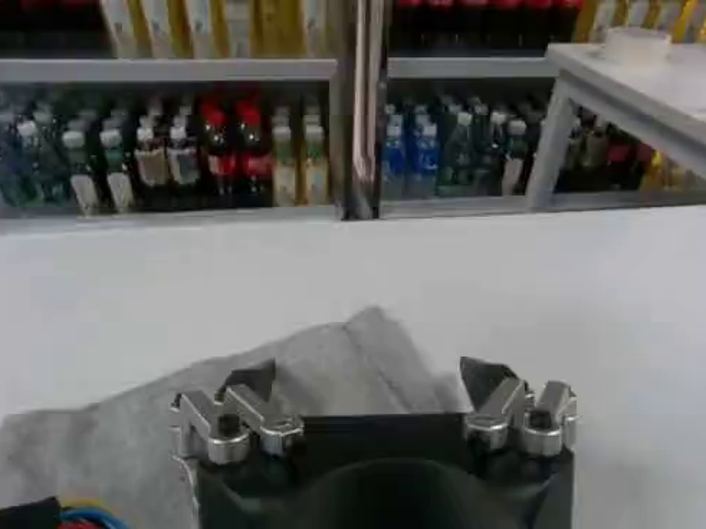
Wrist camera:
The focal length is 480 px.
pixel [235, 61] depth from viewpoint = 37 inches
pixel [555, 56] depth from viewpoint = 33 inches
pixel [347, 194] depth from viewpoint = 42 inches
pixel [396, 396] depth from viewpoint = 8 inches
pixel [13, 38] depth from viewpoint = 35 inches
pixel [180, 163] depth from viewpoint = 40 inches
